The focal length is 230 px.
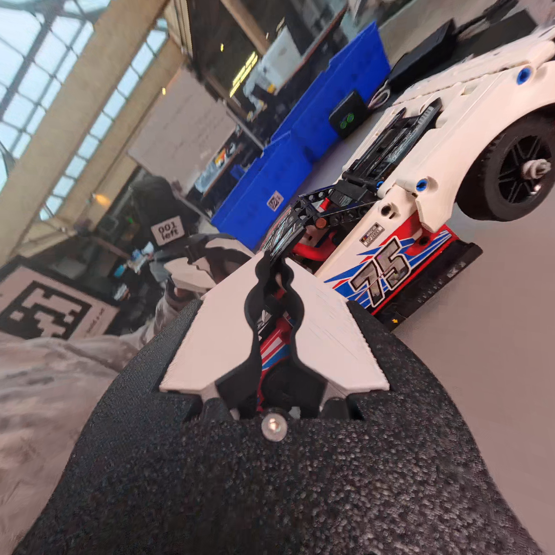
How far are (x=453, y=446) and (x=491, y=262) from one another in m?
0.181

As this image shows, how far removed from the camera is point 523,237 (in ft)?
0.554

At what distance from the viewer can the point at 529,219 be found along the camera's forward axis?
17.2 centimetres

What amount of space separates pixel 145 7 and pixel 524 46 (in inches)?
248.84

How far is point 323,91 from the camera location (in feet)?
1.739

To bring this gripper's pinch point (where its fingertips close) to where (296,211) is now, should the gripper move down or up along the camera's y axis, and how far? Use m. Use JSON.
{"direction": "up", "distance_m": 0.029}

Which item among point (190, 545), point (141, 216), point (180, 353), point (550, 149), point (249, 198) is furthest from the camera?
point (249, 198)

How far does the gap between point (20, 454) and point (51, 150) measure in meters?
6.129

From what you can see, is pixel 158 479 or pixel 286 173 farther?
pixel 286 173

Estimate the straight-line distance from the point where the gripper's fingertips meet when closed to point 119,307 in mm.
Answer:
828

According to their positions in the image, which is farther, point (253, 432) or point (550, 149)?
point (550, 149)

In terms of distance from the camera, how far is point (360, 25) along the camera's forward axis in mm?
4485

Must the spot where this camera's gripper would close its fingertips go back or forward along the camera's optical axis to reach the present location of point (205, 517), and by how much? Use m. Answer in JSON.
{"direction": "back", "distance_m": 0.113}

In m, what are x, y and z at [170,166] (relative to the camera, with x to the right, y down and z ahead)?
(-1.029, -1.068, 2.243)

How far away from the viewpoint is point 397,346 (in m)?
0.076

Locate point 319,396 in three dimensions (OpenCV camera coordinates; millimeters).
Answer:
(13, 36, 70)

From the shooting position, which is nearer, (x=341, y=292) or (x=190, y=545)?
(x=190, y=545)

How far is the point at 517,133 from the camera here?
0.343 ft

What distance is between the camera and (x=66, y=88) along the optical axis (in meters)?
4.033

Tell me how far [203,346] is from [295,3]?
715.8 cm

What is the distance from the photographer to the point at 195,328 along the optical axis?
3.22 inches

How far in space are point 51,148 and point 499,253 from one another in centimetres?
635.5

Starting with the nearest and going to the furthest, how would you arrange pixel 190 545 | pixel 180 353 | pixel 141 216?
pixel 190 545, pixel 180 353, pixel 141 216

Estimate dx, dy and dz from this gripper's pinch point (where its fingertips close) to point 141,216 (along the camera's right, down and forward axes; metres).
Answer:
(-0.163, -0.058, 0.127)

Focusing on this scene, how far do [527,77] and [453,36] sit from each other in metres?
0.483

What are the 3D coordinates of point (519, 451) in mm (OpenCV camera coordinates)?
(124, 89, 119)

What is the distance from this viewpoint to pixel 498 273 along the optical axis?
168 mm
